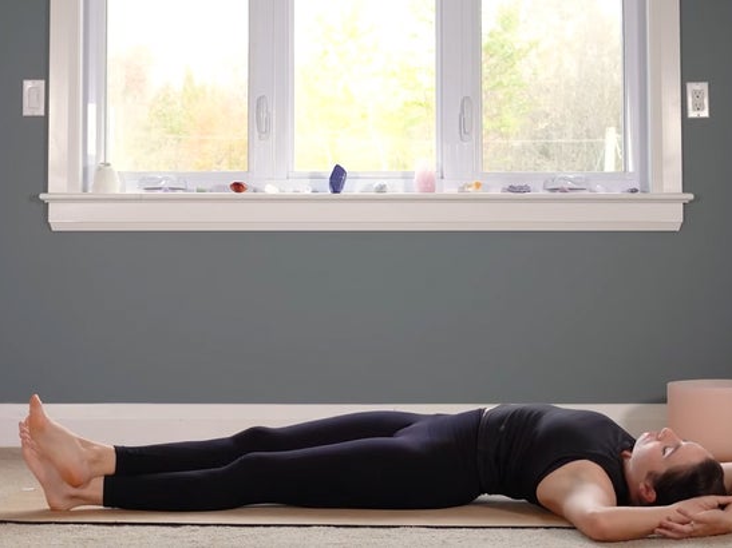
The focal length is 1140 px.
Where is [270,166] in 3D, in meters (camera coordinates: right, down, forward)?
(-0.33, -0.37, 3.95)

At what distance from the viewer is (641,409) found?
381 cm

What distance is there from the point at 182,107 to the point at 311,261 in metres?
0.73

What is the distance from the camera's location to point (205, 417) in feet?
12.5

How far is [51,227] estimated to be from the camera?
12.6 feet

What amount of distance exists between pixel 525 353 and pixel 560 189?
22.6 inches

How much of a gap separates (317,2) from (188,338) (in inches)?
49.4

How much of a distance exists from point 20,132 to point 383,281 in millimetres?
1330

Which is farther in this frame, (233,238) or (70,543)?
(233,238)

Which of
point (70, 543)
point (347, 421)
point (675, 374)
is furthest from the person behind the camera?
point (675, 374)

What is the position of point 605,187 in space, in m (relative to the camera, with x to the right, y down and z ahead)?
(0.83, -0.30, 3.97)

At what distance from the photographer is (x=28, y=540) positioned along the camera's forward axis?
2.32 m

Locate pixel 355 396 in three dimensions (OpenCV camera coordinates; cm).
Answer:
(-4, 41, 383)

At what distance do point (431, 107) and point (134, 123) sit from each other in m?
1.05

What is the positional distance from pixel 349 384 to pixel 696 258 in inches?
48.9

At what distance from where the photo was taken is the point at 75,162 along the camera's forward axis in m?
3.84

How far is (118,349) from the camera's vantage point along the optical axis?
383cm

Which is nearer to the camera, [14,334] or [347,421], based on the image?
[347,421]

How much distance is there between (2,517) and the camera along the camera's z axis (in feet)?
8.34

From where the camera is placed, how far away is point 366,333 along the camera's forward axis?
383 cm

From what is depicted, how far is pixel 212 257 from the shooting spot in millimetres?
3840

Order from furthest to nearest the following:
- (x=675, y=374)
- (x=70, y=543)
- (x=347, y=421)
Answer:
1. (x=675, y=374)
2. (x=347, y=421)
3. (x=70, y=543)
